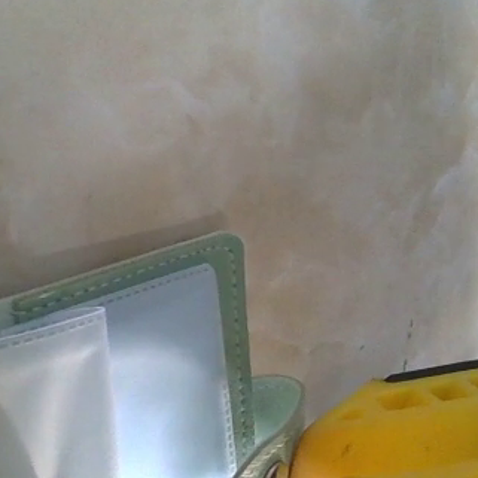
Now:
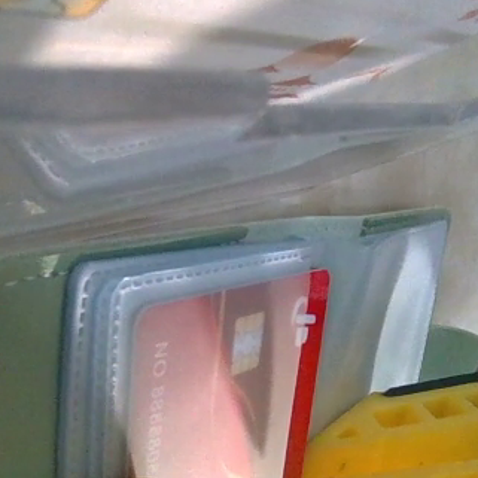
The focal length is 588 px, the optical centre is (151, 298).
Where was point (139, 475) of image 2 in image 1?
moved
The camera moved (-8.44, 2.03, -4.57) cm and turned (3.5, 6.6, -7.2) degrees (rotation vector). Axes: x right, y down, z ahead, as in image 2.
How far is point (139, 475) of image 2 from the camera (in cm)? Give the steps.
In image 1: it moved, so can't triangulate
Depth by eye: about 9.1 cm
